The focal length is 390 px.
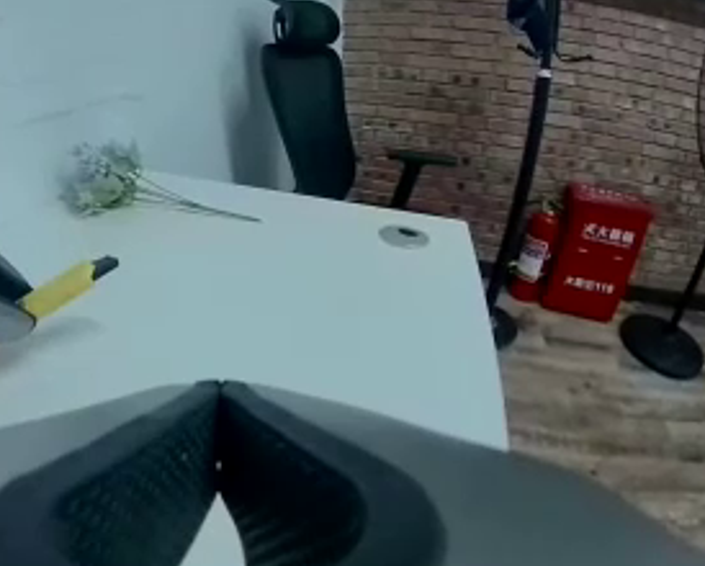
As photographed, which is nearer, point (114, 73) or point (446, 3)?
point (114, 73)

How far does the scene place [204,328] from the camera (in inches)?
13.27

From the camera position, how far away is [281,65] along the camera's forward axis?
3.133ft

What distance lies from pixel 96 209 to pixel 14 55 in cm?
25.9

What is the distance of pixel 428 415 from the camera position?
0.305 m

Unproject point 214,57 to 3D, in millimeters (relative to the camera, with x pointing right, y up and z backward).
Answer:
(-339, 594, -870)

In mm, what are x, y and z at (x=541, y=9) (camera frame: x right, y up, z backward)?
(678, 825, -1092)

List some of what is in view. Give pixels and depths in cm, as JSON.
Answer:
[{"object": "knife", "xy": [52, 292], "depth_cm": 23.2}]

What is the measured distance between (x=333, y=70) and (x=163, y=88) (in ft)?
2.368

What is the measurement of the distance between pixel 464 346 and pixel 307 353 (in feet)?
0.472

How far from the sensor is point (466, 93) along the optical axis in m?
1.689

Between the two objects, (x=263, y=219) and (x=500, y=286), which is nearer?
(x=263, y=219)

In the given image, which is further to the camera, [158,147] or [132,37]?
[158,147]

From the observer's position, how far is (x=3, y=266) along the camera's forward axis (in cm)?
22.1

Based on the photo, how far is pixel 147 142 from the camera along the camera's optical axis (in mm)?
687

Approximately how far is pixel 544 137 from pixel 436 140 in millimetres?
503

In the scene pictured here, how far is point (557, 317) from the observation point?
6.247ft

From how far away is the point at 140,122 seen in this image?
2.111ft
